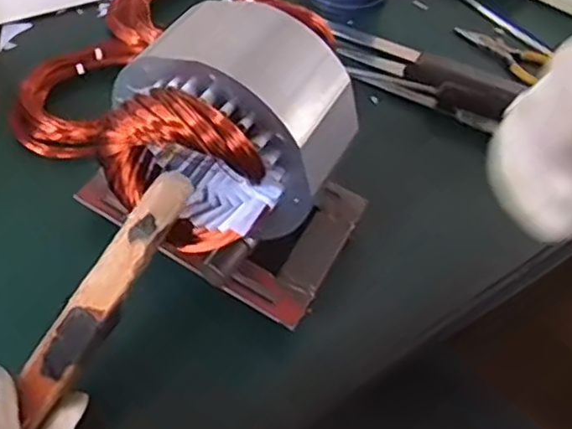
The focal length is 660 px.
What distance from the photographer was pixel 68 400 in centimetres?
40.6

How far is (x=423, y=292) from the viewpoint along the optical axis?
0.637 m

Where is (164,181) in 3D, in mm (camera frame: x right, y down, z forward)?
(-82, -22, 442)

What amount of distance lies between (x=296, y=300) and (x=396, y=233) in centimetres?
18.3

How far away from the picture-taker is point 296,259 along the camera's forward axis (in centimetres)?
51.0

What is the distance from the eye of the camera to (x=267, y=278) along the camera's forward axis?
19.62 inches

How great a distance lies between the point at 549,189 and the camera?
25.9 centimetres

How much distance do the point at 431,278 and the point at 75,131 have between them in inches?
13.61

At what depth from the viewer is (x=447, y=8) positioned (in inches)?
30.99

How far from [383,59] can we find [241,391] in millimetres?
372

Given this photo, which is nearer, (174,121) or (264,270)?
(174,121)

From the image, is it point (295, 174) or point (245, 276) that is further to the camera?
point (245, 276)

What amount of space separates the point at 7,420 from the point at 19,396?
1.9 cm

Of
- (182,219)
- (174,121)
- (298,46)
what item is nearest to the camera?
(174,121)

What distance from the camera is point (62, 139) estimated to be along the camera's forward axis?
57.4 centimetres

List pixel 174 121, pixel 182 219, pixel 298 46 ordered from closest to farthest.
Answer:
pixel 174 121 < pixel 298 46 < pixel 182 219

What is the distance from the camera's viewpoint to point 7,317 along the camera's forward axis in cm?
46.7

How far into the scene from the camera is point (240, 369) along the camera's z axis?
0.523 metres

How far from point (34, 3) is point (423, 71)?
42.0cm

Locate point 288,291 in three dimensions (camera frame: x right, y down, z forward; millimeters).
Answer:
(0, 53, 497)

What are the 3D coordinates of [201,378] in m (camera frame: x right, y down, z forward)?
(-0.066, 0.121, 0.517)

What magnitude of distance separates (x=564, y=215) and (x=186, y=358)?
320mm
